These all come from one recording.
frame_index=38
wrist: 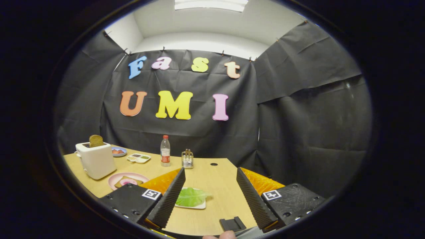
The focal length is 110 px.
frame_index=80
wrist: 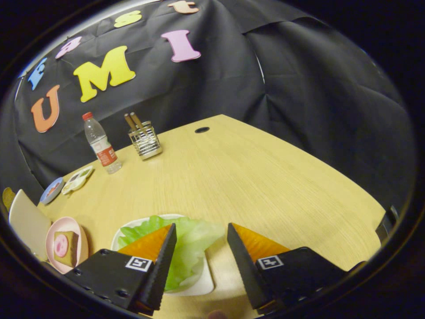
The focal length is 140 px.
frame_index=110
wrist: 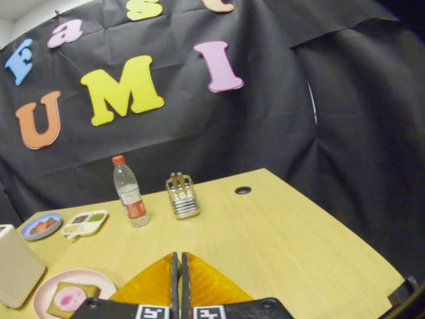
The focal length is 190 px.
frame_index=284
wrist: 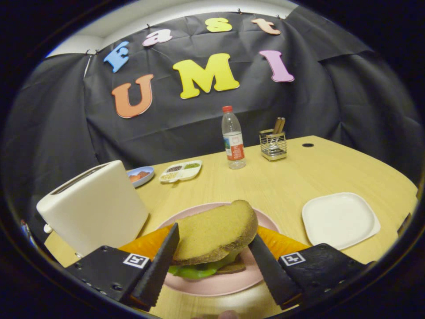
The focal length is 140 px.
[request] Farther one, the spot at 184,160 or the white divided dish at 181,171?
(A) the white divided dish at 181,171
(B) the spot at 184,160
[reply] B
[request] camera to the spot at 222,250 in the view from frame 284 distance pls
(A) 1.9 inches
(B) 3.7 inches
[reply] B
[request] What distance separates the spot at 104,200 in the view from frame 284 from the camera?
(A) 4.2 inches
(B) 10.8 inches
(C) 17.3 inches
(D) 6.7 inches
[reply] D
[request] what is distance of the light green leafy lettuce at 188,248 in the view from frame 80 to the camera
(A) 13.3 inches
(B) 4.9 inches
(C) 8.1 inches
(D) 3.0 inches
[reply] B
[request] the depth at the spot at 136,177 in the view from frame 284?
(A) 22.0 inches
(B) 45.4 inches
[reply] A
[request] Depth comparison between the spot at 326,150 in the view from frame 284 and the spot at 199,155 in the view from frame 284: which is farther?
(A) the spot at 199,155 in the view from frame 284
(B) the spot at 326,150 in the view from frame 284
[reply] A
